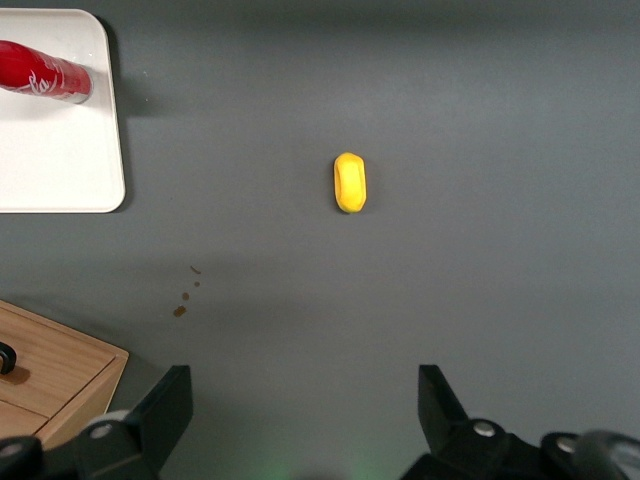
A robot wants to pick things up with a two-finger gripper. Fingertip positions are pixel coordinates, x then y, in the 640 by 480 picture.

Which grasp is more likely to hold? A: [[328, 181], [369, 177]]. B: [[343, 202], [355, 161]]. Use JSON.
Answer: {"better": "A", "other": "too_narrow"}

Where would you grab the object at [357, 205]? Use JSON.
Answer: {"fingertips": [[328, 183], [370, 180]]}

